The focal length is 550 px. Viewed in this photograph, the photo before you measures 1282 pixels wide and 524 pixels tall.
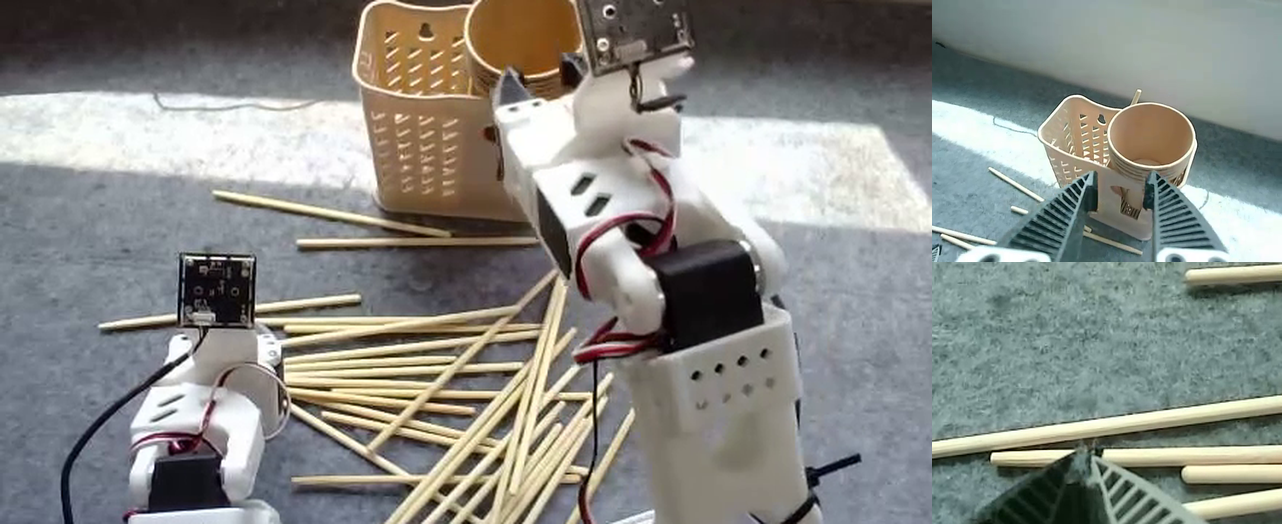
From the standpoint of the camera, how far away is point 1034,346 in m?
0.194

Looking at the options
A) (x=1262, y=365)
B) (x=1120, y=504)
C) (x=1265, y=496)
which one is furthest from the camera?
(x=1262, y=365)

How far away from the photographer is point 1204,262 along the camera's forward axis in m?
0.198

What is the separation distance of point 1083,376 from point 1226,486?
59mm

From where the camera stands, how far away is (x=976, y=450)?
17.9cm

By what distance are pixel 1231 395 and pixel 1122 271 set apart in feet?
0.205

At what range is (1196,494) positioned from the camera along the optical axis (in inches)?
6.61

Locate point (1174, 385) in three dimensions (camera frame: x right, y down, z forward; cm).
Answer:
(2.2, -0.3, 18.2)

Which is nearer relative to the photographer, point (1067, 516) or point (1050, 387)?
point (1067, 516)

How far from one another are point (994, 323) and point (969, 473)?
0.184 ft

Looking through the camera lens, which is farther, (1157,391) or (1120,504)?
(1157,391)

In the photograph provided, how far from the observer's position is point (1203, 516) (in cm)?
16.1

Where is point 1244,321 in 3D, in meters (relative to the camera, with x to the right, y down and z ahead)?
(0.047, -0.024, 0.187)

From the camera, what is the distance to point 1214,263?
0.198 m

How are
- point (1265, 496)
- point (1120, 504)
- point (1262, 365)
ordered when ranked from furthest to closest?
point (1262, 365) > point (1265, 496) > point (1120, 504)

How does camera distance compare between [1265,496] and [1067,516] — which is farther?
[1265,496]

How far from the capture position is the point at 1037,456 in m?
0.173

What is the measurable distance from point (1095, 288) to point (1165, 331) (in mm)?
32

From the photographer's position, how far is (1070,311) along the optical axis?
0.649 feet

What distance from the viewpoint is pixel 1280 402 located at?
170 mm

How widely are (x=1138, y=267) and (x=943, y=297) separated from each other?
74mm

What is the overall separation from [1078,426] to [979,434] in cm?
3.4

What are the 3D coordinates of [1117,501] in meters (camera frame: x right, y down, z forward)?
(0.002, 0.022, 0.112)
